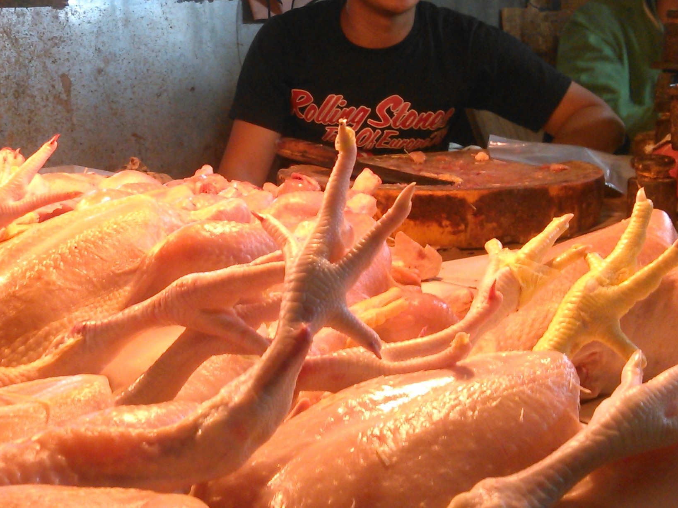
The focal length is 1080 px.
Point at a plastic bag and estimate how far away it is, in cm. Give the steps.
Pixel: (563, 154)
Opposite edges: (489, 144), (635, 173)
Apparent span = sqrt((635 - 489)^2 + (173 - 144)^2) = 149 px
Real span ≈ 20.0 cm
Distance = focal length * real span / apparent span = 1080 * 20.0 / 149 = 145.0 cm
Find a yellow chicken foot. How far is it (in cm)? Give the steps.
Pixel: (527, 266)
Opposite edges: (473, 304), (572, 217)
Apparent span = sqrt((572 - 473)^2 + (304 - 217)^2) = 132 px
Real span ≈ 8.9 cm
Distance = focal length * real span / apparent span = 1080 * 8.9 / 132 = 72.8 cm
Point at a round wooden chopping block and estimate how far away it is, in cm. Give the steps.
Pixel: (500, 202)
Opposite edges: (380, 212), (603, 190)
Apparent span = sqrt((603 - 380)^2 + (212 - 190)^2) = 224 px
Real span ≈ 24.4 cm
Distance = focal length * real span / apparent span = 1080 * 24.4 / 224 = 117.6 cm
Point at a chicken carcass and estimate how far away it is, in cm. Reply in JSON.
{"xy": [224, 416], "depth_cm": 60.1}
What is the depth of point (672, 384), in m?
0.618
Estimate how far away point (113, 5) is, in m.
1.891
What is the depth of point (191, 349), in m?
0.683
